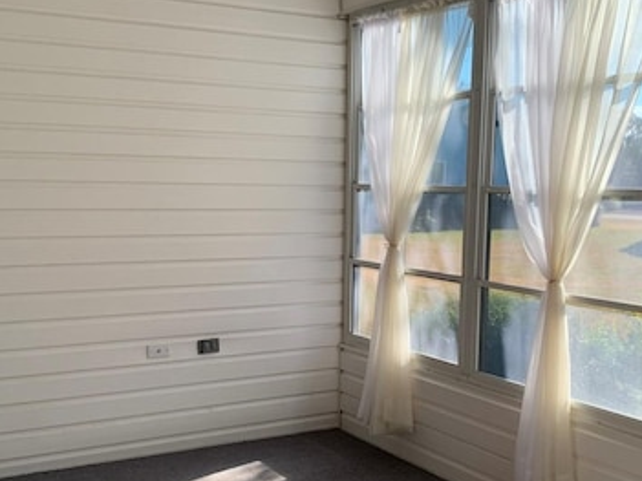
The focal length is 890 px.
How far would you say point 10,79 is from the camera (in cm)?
447

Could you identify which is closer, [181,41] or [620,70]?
[620,70]

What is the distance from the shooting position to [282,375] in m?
5.32

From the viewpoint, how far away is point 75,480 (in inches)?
177

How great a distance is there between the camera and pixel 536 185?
12.8ft

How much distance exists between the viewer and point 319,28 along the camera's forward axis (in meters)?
5.33

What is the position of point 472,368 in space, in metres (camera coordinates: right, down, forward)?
(0.76, 0.64, 4.40)

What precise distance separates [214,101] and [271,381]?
1.66m

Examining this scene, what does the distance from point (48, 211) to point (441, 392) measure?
224cm

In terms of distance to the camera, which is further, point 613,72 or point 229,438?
point 229,438

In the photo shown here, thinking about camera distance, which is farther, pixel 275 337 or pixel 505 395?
pixel 275 337

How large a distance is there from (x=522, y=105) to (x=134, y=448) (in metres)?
2.76

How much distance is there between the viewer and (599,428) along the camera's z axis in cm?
368

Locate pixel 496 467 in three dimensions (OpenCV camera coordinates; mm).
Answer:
(847, 1093, 4201)

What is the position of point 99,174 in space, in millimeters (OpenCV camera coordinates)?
(-1163, -342, 4701)

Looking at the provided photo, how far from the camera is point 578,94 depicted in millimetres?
3699

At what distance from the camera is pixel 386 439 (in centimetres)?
502

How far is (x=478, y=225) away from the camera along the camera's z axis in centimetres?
436

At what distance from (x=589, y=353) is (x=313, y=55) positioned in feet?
8.25

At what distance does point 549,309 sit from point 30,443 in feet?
8.99

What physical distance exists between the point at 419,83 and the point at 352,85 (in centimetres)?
75
